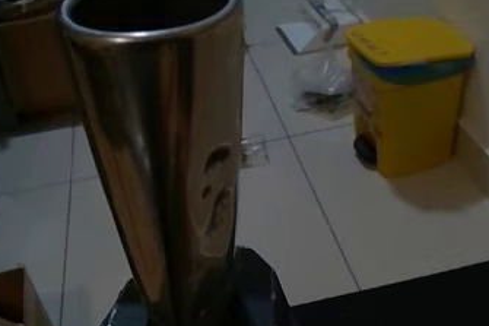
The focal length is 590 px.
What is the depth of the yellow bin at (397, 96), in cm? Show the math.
Actual size ≈ 21.4 cm
Edges: (356, 100), (461, 91)
Size in pixels = √((461 − 356)² + (100 − 91)²) = 105 px
Distance = focal length × actual size / size in pixels = 590 × 21.4 / 105 = 120.2 cm
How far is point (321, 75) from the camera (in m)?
1.493
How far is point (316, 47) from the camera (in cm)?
177.6
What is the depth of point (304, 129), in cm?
146.8
